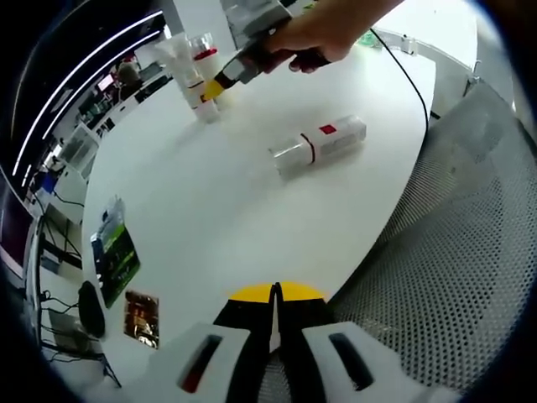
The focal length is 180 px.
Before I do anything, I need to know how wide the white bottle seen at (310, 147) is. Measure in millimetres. My estimate is 32 mm.
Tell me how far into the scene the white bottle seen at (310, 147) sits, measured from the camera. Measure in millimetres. 172 mm.
